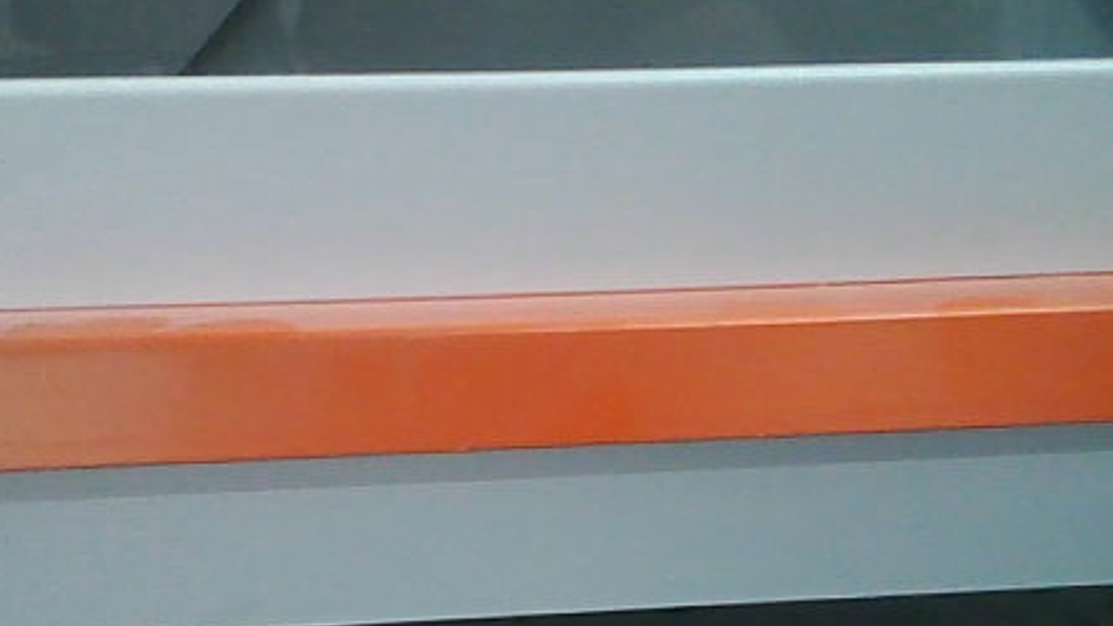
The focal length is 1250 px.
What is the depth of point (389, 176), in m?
0.213
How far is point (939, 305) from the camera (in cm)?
21.2
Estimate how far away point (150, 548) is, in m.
0.226
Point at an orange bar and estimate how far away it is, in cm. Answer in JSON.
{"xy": [196, 383], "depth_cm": 20.2}
